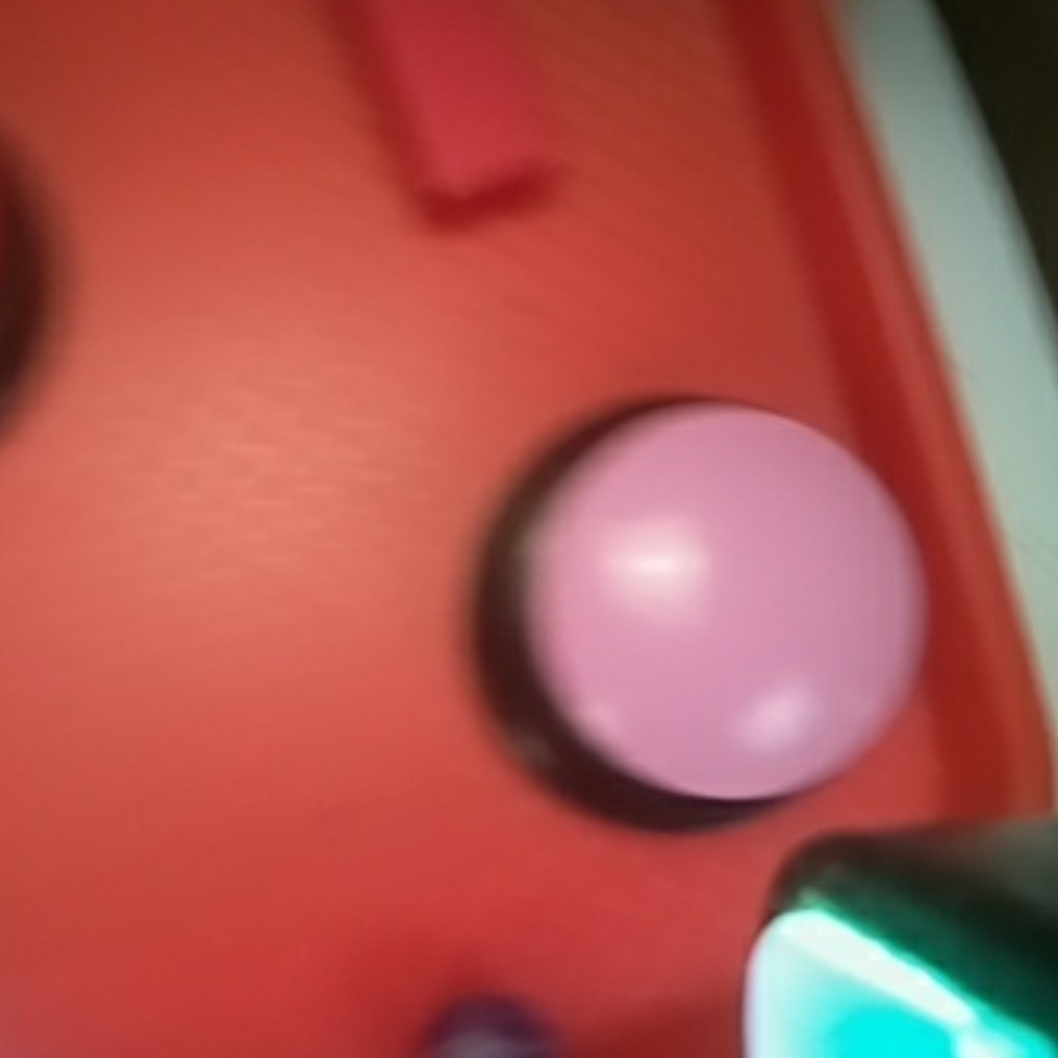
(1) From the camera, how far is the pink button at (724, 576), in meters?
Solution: 0.192 meters
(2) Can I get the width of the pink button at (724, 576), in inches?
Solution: 3.1 inches
